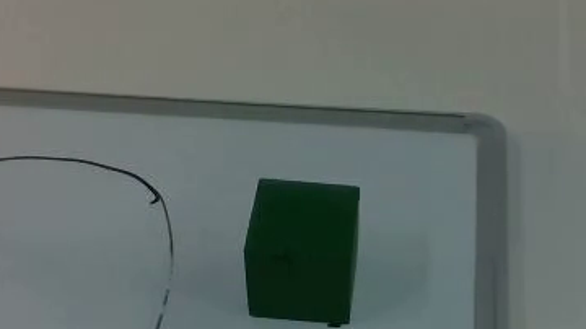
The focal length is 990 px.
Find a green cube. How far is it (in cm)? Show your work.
Location: (305, 250)
Edge pixels: (295, 320), (306, 180)
Size in the image = sqrt((306 - 295)^2 + (320 - 180)^2) = 140 px
Physical size: about 6.8 cm
Depth = focal length * physical size / size in the image = 990 * 6.8 / 140 = 48.1 cm
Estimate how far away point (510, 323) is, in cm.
48.8
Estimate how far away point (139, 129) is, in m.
0.59
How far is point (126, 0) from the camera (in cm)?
68.5
